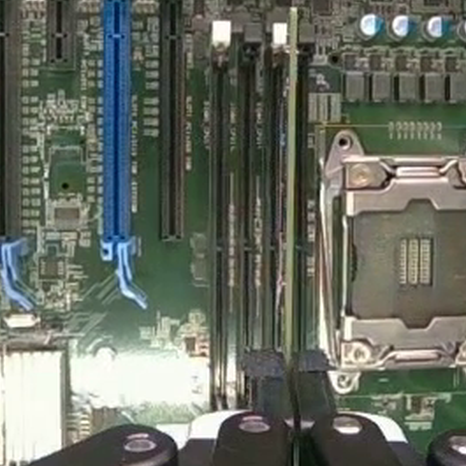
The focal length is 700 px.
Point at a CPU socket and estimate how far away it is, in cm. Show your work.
Pixel: (412, 240)
Endpoints: (418, 157), (418, 366)
Size in the image = 366 - 157 = 209 px
Actual size: about 8.3 cm
Distance = focal length * actual size / size in the image = 700 * 8.3 / 209 = 27.8 cm
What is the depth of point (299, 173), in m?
0.27
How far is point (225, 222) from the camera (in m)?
0.27
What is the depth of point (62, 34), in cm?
25.7
